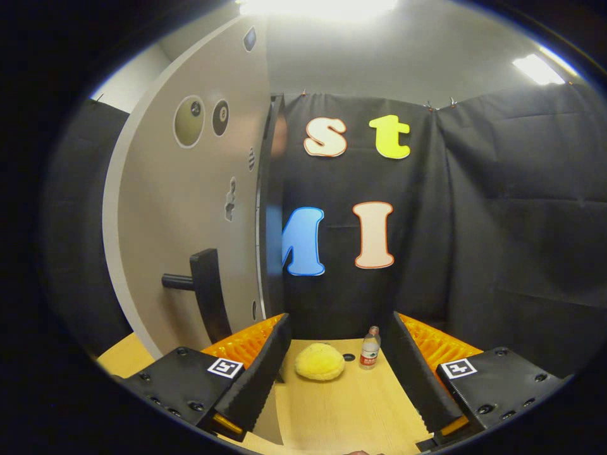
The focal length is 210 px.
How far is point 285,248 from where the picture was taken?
81.3 cm

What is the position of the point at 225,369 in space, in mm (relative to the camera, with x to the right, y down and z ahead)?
(-39, 69, 65)

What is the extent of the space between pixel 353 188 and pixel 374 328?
58.6 centimetres

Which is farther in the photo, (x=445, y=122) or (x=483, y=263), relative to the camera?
(x=445, y=122)

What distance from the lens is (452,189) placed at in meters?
0.621

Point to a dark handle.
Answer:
(205,294)

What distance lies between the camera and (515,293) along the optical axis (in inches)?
13.18

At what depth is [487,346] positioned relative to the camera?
1.193 feet

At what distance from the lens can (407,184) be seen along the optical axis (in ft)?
2.382

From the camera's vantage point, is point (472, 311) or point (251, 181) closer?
point (251, 181)

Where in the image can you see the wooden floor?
(341, 404)

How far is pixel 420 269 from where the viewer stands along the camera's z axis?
712 mm

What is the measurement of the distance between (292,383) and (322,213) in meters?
0.721

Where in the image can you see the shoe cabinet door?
[190, 208]

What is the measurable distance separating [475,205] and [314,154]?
0.639 m

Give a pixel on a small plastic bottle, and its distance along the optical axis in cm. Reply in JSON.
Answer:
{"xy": [370, 348], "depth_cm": 53.6}

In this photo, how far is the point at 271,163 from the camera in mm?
403

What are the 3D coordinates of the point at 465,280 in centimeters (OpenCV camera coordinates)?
(55.2, 21.2, 53.8)

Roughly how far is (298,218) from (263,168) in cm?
42.3

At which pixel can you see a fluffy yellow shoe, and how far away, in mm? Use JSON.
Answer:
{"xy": [319, 362], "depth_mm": 520}

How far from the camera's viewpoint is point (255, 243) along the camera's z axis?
41.4 cm

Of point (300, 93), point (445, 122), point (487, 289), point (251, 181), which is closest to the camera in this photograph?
point (251, 181)
